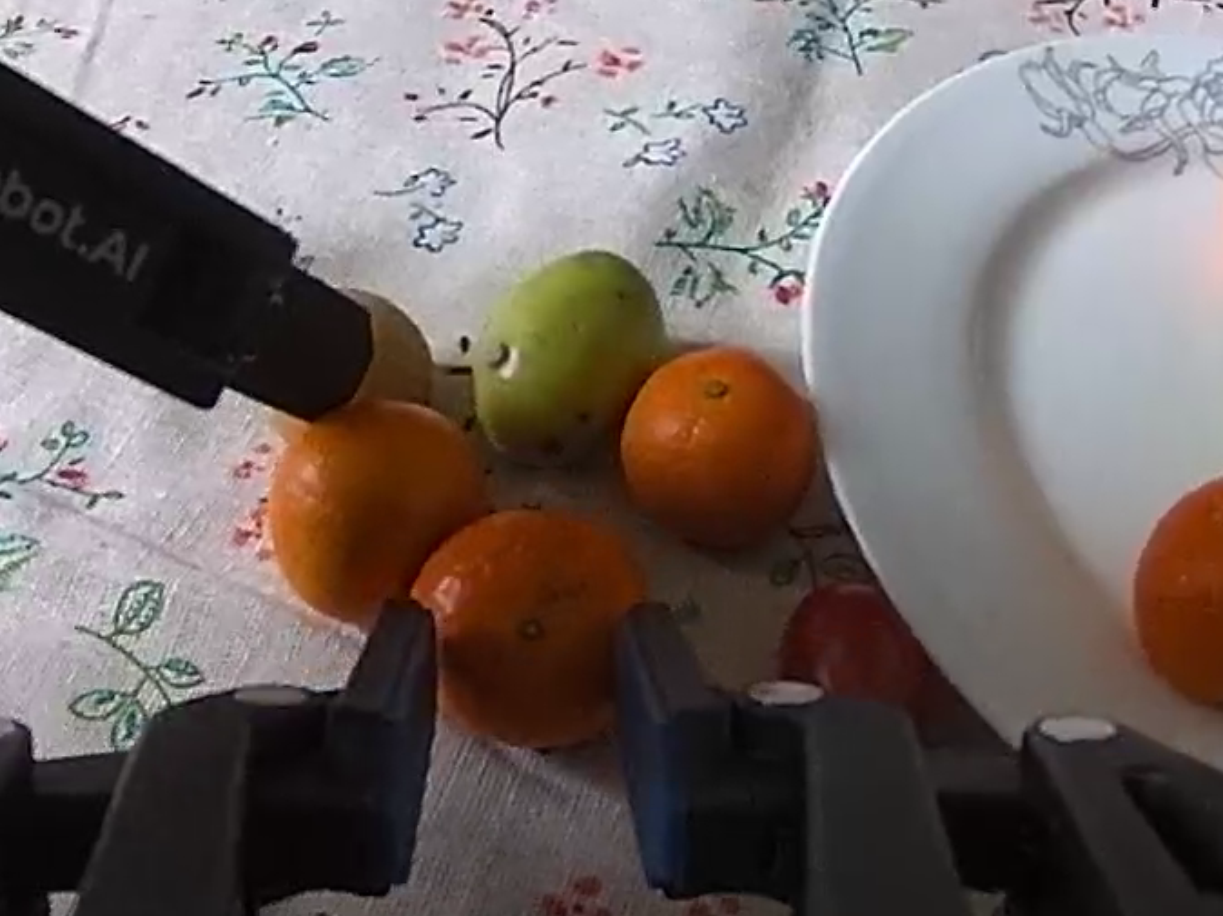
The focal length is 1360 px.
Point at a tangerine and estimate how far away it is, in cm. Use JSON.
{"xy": [376, 487], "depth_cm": 17.7}
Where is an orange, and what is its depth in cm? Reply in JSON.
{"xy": [528, 592], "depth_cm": 14.0}
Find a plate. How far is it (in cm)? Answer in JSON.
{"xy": [1033, 305], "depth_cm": 22.7}
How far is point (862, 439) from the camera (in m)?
0.195
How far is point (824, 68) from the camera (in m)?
0.288
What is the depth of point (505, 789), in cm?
17.5
